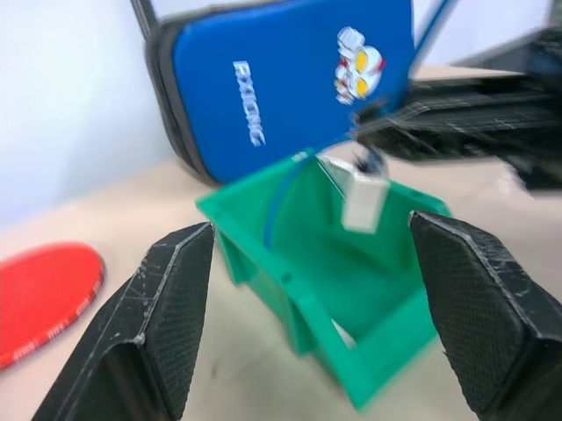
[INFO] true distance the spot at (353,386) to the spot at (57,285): 305mm
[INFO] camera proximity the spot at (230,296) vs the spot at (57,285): The spot at (230,296)
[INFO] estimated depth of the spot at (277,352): 232mm
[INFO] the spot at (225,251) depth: 266mm
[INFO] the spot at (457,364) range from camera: 76mm
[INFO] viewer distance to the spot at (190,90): 357mm
